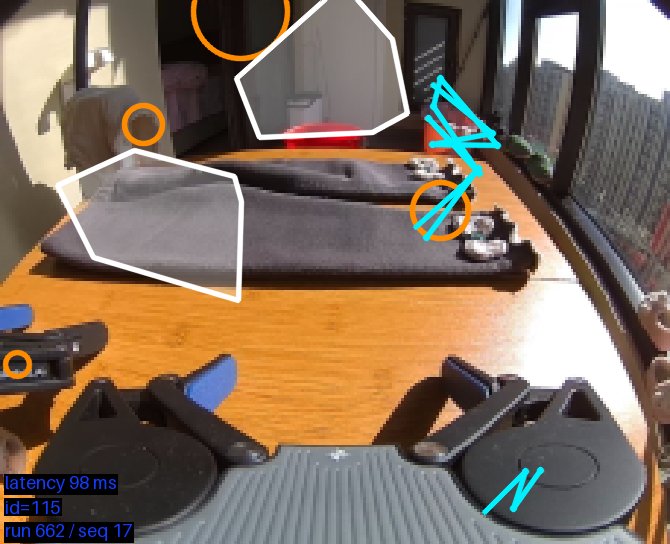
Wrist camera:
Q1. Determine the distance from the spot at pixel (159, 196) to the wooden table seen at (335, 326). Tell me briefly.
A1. Roughly 0.198 meters.

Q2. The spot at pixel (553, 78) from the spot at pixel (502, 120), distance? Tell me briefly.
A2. Straight line: 0.771 meters.

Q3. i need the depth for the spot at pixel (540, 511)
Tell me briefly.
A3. Close to 0.034 meters.

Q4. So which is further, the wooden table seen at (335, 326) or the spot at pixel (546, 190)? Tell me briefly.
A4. The spot at pixel (546, 190) sits farther back.

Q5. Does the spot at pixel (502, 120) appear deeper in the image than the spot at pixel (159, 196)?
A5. Yes

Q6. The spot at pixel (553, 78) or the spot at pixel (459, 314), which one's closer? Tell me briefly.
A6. The spot at pixel (459, 314) is closer to the camera.

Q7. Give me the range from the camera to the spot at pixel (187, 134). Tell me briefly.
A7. Depth: 1.799 meters.

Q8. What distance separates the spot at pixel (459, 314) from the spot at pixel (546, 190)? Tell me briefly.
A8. 1.304 meters or so.

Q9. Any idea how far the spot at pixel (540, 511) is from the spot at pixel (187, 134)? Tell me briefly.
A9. Roughly 2.331 meters.

